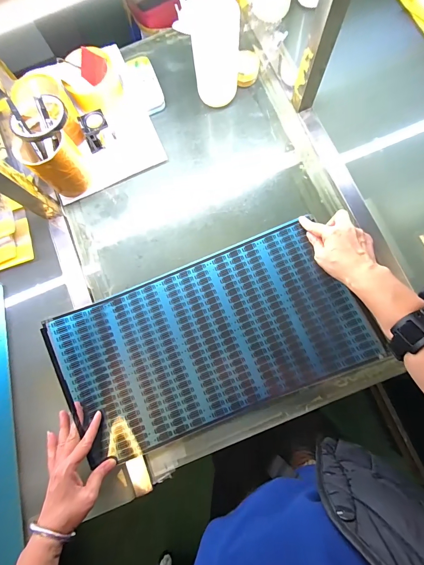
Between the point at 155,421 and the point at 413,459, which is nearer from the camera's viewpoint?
the point at 155,421

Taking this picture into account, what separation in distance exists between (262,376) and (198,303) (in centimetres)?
15.8

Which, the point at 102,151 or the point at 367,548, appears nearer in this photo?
the point at 367,548

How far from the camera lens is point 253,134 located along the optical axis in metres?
0.52

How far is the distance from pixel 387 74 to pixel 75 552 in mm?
1661

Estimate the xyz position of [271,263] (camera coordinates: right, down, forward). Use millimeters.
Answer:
(101, -32, 466)

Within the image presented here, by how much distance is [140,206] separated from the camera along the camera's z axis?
50.5cm

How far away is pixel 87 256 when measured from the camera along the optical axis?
19.46 inches

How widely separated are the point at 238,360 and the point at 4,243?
461mm

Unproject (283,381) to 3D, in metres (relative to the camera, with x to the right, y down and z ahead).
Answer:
(0.113, 0.157, 0.431)

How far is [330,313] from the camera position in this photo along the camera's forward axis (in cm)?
43.1

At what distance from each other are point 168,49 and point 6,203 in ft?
1.45

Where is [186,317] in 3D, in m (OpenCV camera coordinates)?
(-0.043, 0.059, 0.459)

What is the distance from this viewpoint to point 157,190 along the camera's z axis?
508mm

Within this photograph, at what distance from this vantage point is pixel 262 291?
0.46 m

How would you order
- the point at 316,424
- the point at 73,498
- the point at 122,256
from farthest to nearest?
the point at 316,424, the point at 122,256, the point at 73,498

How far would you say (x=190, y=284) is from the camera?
468mm

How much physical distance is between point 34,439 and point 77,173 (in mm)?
460

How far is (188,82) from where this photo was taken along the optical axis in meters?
0.53

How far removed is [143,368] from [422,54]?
0.82m

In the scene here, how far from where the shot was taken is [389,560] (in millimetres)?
157

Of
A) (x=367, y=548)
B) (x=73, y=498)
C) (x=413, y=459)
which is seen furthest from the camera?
(x=413, y=459)

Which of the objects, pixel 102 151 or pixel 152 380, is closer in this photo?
pixel 152 380
